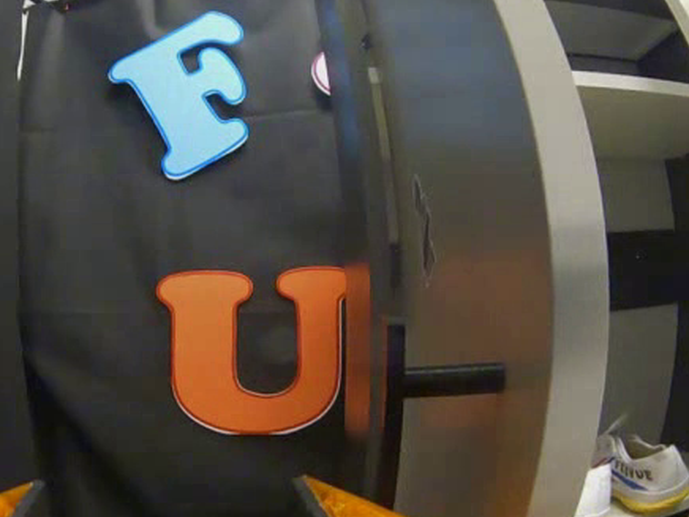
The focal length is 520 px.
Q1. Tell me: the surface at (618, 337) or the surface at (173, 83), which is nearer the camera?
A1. The surface at (618, 337)

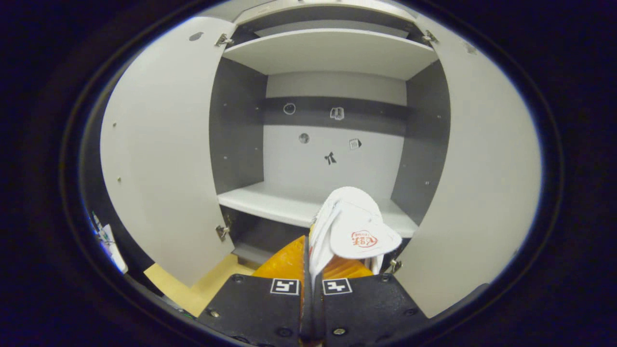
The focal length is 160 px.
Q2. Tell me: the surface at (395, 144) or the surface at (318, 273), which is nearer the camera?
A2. The surface at (318, 273)

